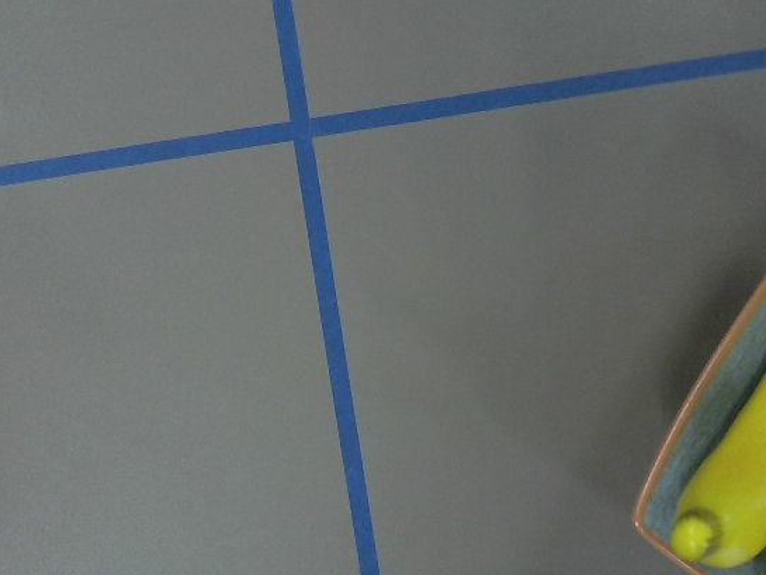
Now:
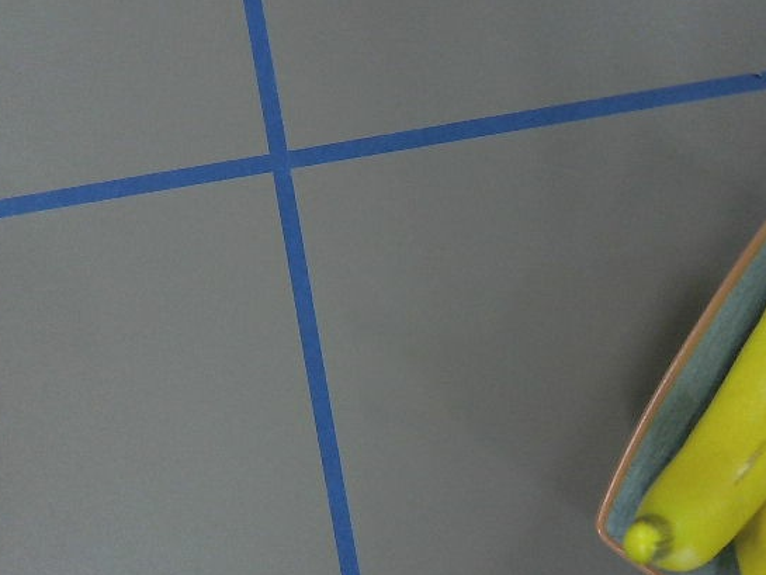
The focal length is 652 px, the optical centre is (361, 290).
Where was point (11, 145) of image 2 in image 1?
[16, 108]
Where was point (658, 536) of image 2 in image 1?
[709, 532]
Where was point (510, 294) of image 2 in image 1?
[542, 274]
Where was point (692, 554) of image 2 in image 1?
[739, 550]
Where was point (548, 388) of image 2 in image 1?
[580, 373]
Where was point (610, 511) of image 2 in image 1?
[648, 503]
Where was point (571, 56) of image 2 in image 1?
[612, 23]
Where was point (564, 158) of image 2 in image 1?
[602, 131]
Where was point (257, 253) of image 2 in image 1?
[276, 227]
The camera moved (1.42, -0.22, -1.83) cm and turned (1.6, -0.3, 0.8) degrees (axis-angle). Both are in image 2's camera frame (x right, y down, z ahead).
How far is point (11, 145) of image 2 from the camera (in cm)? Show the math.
Same point in image 1: (16, 108)
Lens distortion: small
Corrected for the turn = (16, 108) rotated by (-1.6, 0.3, -0.8) degrees = (20, 133)
Parallax in y = 133 - 145 = -12 px
Pixels from centre = 133 - 290 = -157 px
Depth = (focal length * move down - pixels from centre * move ahead) / parallax = (652 * (-0.22) - (-157) * (-1.83)) / (-12) = (-143.44 - 287.31) / (-12) = -430.75 / (-12) = 35.9 cm
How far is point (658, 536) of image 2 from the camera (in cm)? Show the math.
Same point in image 1: (709, 532)
Lens distortion: small
Corrected for the turn = (709, 532) rotated by (-1.6, 0.3, -0.8) degrees = (721, 549)
Parallax in x = 721 - 658 = 63 px
Pixels from centre = 721 - 361 = 360 px
Depth = (focal length * move right - pixels from centre * move ahead) / parallax = (652 * 1.42 - 360 * (-1.83)) / 63 = (925.84 - (-658.8)) / 63 = 1584.64 / 63 = 25.2 cm
